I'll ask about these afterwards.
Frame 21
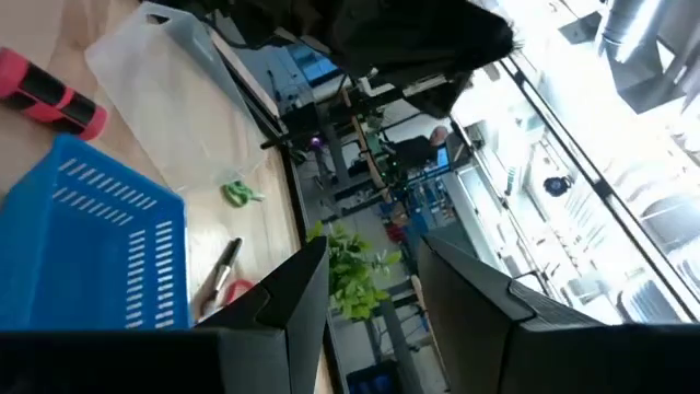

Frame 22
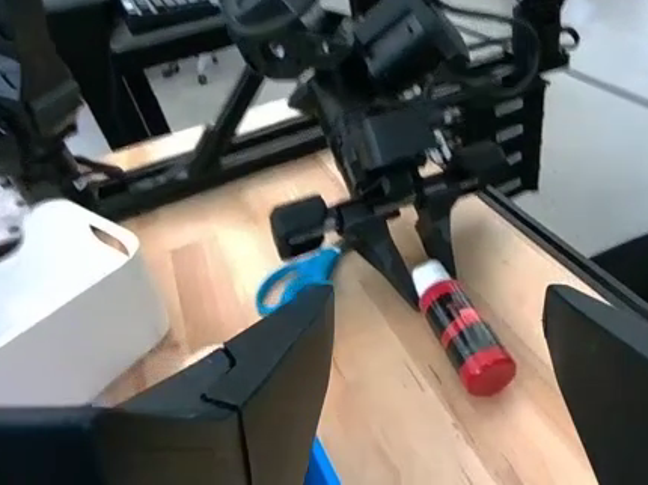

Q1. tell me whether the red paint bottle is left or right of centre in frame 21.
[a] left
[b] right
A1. [a]

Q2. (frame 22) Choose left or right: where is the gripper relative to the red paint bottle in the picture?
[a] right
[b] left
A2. [b]

